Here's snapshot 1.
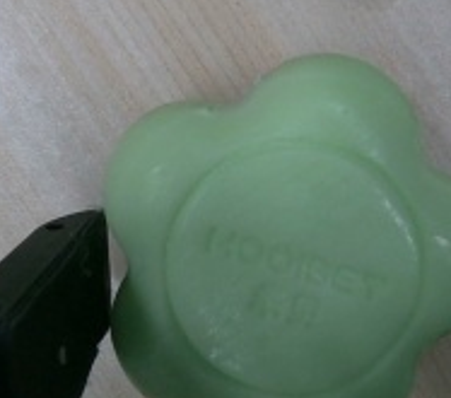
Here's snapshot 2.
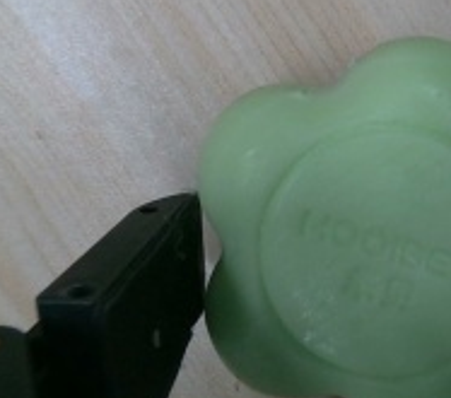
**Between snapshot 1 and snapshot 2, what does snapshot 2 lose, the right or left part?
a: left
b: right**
b: right

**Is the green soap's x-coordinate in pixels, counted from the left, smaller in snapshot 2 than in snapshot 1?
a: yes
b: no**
b: no

